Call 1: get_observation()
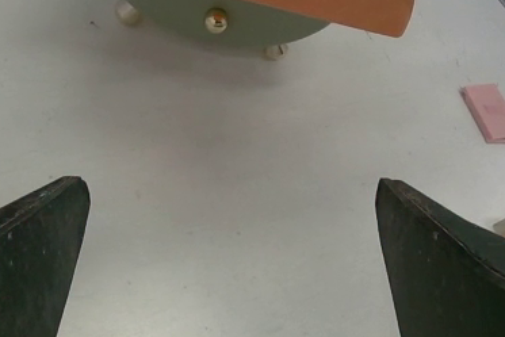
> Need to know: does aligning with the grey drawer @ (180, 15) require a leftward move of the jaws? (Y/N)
Y
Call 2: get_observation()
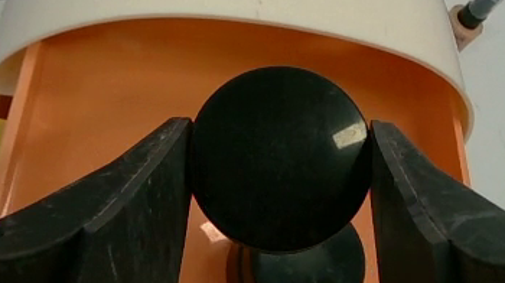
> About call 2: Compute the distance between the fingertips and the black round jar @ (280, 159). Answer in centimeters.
1.8 cm
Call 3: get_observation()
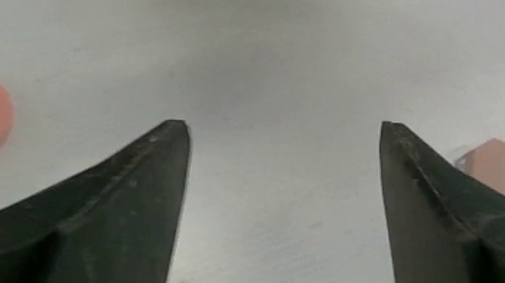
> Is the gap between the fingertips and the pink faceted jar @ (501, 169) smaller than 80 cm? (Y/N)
Y
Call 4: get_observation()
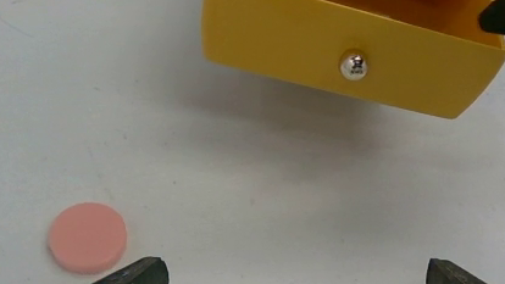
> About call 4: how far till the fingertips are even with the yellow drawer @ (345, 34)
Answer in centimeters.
23.5 cm
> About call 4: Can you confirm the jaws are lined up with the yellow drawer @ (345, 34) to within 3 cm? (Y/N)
N
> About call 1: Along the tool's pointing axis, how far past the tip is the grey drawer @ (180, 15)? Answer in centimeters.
31.0 cm
